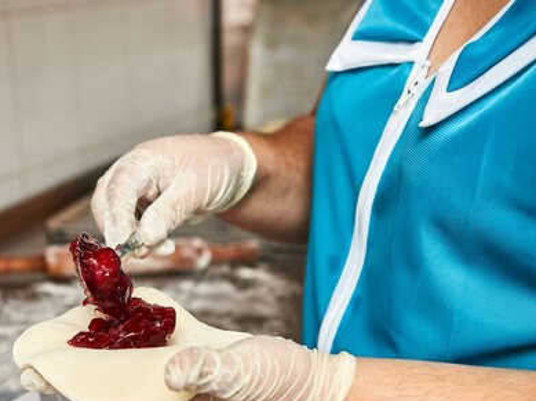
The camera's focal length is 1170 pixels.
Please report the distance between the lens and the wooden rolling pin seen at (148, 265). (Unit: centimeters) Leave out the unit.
169.2
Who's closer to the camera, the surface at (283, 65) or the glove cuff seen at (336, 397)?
glove cuff seen at (336, 397)
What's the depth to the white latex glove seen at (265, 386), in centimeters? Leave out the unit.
89.3
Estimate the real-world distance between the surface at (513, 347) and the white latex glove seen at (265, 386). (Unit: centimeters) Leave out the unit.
21.1
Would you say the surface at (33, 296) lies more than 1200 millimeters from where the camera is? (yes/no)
Yes
